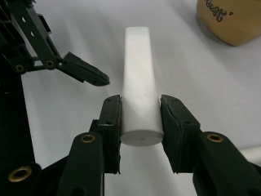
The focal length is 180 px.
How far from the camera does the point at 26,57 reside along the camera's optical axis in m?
0.135

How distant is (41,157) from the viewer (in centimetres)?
17.8

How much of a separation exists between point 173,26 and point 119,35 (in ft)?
0.219

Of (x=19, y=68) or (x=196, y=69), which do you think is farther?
(x=196, y=69)

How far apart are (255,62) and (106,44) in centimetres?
16.5

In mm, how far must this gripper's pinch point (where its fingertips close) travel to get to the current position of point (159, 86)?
82

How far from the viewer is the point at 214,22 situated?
0.182 meters

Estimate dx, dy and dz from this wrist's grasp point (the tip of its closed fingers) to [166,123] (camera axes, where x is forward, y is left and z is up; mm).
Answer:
(-29, -11, -6)

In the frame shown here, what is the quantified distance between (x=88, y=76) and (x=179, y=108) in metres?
0.088

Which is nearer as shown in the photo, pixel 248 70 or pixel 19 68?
pixel 19 68

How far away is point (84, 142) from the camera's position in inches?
2.54

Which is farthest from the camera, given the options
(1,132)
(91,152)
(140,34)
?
(1,132)

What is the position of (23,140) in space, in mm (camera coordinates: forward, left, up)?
(223, 138, -54)

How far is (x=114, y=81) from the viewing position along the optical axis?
0.199 m

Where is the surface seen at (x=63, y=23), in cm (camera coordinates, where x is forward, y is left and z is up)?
(25.0, 9.7, 10.7)

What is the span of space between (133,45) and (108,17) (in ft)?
0.488

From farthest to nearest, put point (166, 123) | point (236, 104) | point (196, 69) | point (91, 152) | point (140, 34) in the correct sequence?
point (196, 69) > point (236, 104) > point (140, 34) > point (166, 123) > point (91, 152)

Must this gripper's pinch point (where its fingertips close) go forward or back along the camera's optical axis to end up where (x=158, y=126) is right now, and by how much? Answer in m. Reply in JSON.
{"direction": "back", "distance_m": 0.029}

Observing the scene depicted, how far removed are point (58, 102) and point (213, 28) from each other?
0.616 feet

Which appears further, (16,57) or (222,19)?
(222,19)

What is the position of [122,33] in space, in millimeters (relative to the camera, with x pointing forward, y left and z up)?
(225, 10, 83)

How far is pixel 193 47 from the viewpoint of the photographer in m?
0.200

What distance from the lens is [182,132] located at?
0.069 m

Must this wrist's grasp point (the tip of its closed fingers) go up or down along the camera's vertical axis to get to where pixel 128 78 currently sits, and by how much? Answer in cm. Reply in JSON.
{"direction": "up", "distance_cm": 1.7}

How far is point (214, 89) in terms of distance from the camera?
17.8 cm

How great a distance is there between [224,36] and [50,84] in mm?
201

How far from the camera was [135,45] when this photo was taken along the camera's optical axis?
115mm
